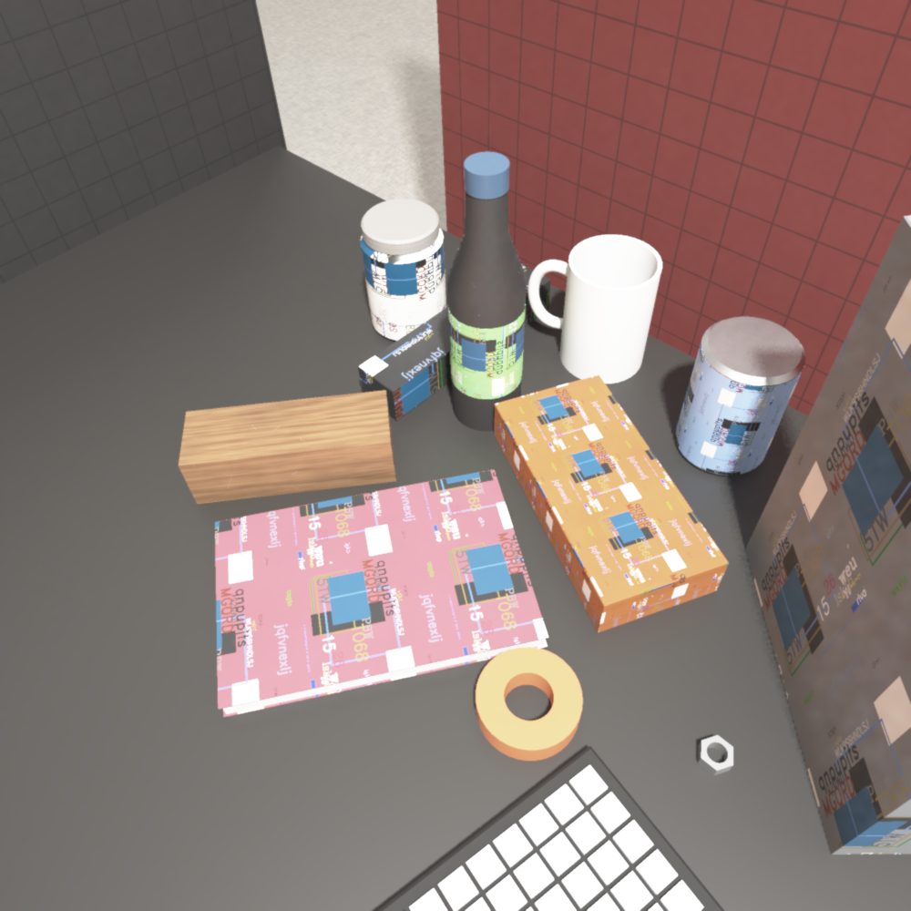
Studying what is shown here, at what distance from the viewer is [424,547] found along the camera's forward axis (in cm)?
56.9

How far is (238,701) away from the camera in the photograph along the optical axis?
497 mm

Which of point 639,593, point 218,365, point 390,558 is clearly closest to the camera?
point 639,593

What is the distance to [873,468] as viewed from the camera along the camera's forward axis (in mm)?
388

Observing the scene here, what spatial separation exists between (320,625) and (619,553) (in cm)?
21.3

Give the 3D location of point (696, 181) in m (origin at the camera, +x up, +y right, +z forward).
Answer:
(0.348, 0.306, 0.972)

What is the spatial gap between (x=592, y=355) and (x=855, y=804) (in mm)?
390

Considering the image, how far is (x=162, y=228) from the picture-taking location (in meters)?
0.876

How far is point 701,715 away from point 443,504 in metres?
0.236

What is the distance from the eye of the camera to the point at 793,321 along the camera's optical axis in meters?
0.993

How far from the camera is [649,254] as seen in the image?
0.650 meters

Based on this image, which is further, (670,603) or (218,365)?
(218,365)

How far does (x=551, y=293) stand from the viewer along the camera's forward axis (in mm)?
779

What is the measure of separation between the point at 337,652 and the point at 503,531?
15.1cm

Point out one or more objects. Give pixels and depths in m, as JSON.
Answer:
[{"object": "bottle", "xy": [486, 298], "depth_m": 0.553}, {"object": "mug", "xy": [603, 312], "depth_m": 0.633}]

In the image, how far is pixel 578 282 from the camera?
2.063ft

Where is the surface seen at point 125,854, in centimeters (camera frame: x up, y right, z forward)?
(-23.7, -19.6, 45.4)

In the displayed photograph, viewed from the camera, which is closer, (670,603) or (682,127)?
(670,603)
